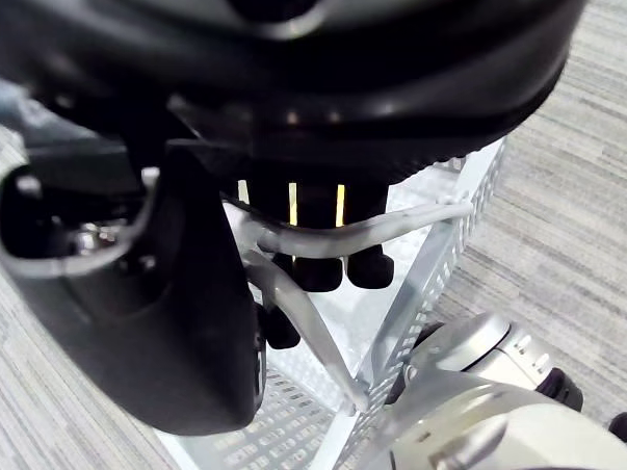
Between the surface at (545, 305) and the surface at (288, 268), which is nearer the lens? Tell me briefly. The surface at (288, 268), it seems.
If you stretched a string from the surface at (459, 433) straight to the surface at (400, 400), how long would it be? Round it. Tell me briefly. Looks like 11 cm.
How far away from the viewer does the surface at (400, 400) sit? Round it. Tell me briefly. Looks like 23 cm.
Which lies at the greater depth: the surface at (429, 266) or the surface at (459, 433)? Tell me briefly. I think the surface at (429, 266).
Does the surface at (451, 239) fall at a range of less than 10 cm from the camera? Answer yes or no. no
